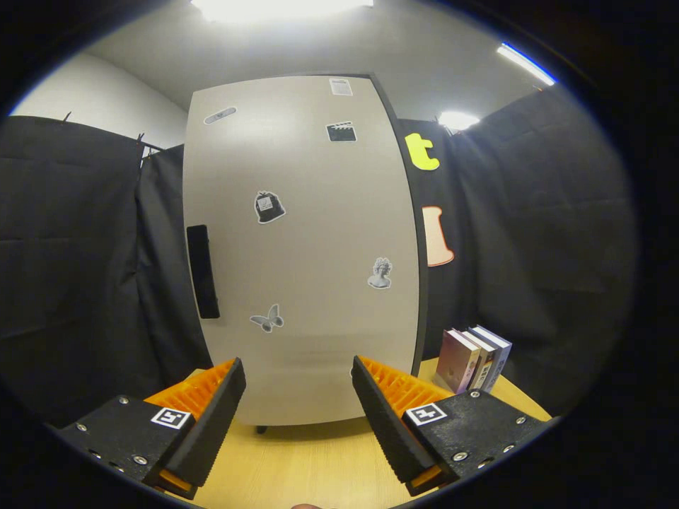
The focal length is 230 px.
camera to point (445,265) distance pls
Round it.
Point (445,265) sits about 1.02 metres away.
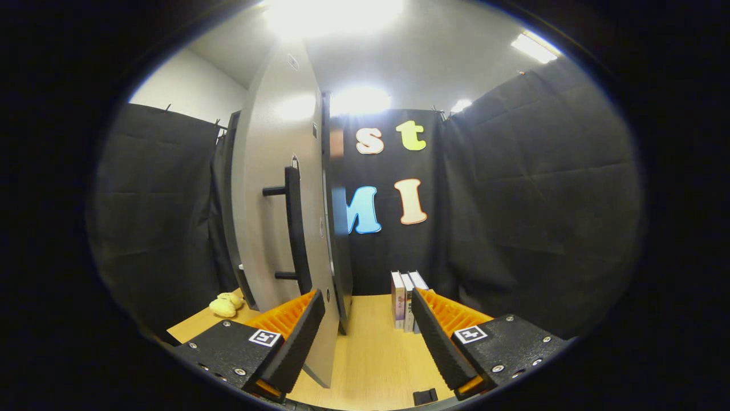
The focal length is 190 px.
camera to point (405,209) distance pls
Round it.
Point (405,209) sits about 1.12 metres away.
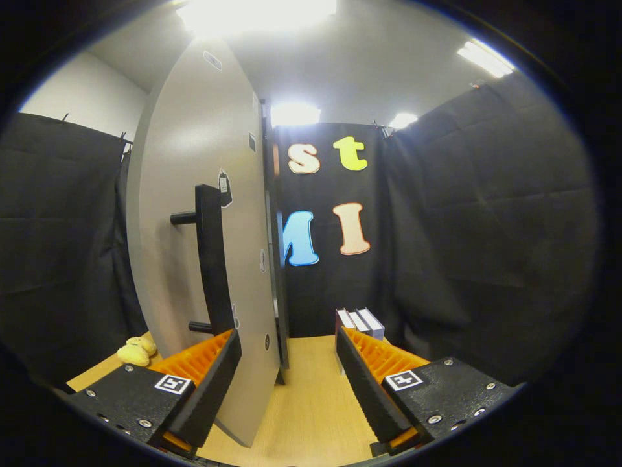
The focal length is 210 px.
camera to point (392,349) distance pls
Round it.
Point (392,349) sits about 0.10 metres away.
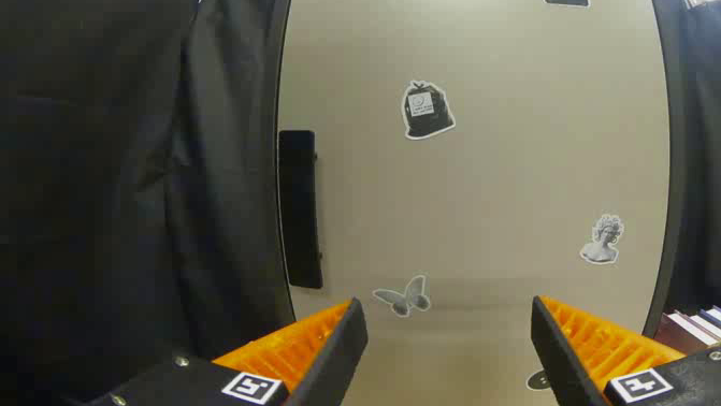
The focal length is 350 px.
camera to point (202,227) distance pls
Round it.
Point (202,227) sits about 0.97 metres away.
